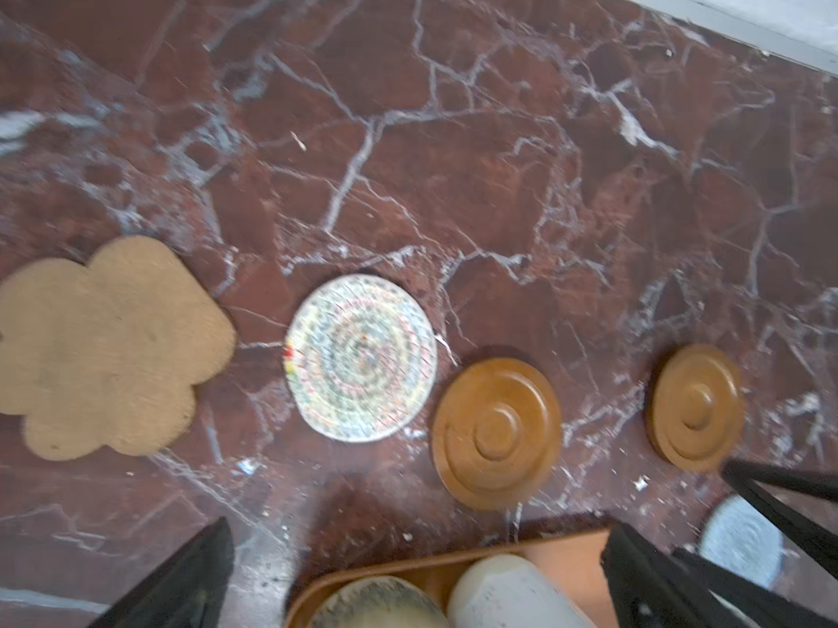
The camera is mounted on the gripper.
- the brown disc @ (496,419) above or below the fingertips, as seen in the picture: above
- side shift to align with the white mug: right 2.4 inches
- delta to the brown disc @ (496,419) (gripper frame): right 2.5 inches, down 4.2 inches, forward 6.9 inches
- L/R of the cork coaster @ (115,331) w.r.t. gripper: left
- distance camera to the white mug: 8.8 inches
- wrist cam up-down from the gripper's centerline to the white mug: down 6.3 inches
